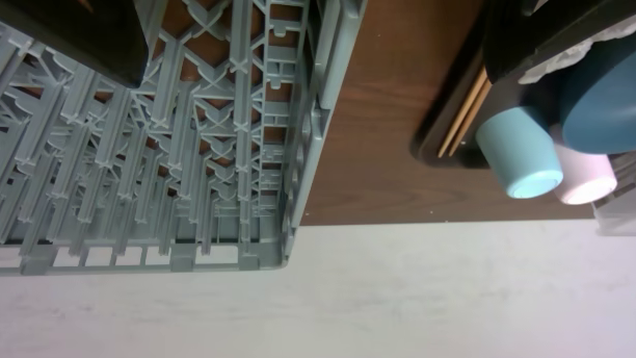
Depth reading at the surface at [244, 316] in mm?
around 524 millimeters

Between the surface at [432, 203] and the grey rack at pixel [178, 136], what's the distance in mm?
around 439 millimeters

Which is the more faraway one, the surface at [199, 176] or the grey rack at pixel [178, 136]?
the surface at [199, 176]

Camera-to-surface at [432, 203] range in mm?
around 580 millimeters

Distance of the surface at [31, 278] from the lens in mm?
around 509 millimeters

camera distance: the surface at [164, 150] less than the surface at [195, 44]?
no

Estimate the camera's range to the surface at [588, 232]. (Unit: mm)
around 684 millimeters

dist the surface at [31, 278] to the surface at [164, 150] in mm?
around 345 millimeters

